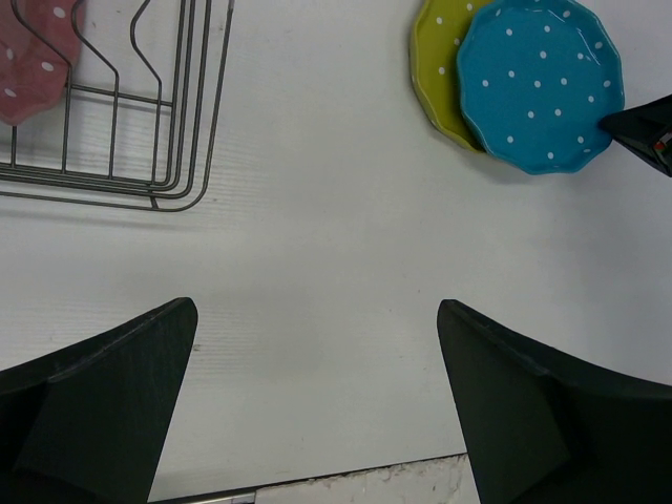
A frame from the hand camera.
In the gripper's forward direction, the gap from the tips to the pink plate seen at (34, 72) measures 20 centimetres.
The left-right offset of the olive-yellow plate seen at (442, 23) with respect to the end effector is 12 centimetres right.
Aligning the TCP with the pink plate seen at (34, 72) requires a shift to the left.
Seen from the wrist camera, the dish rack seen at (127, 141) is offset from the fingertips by 16 centimetres left.
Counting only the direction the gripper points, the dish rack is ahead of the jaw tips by 20 centimetres.
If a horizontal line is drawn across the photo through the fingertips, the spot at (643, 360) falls below it.
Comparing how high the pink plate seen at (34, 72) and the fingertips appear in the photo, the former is higher.
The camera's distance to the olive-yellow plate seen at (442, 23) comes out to 41 centimetres.
